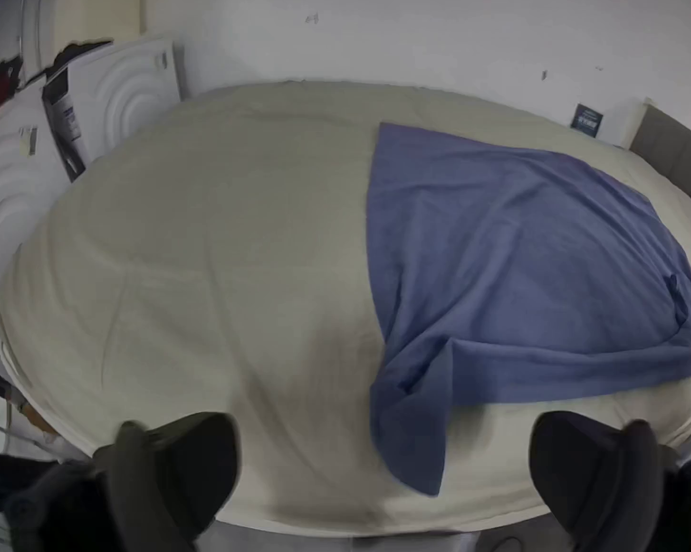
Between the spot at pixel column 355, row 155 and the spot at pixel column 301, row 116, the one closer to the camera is the spot at pixel column 355, row 155.
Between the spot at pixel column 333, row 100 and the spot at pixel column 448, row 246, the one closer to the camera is the spot at pixel column 448, row 246.
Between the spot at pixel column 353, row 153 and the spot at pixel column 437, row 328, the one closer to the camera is the spot at pixel column 437, row 328.
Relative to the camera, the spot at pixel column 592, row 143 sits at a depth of 50 cm.
